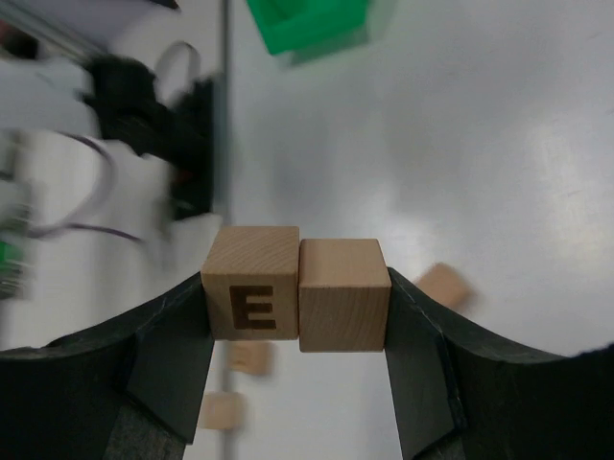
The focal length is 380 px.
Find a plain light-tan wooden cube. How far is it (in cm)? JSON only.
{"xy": [250, 355], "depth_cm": 36.3}
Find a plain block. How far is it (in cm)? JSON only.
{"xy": [343, 280], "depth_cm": 11.8}
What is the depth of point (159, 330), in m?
0.09
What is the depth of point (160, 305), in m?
0.10
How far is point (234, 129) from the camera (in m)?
0.49
